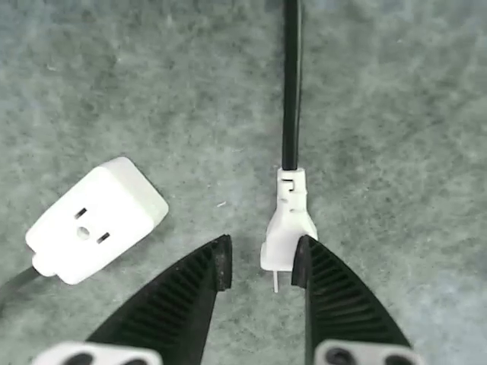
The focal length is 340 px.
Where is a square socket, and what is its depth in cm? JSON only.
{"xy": [95, 220], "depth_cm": 12.4}
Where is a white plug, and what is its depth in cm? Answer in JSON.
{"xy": [288, 220], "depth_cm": 12.9}
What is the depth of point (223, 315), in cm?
16.6
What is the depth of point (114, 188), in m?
0.12
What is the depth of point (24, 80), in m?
0.13
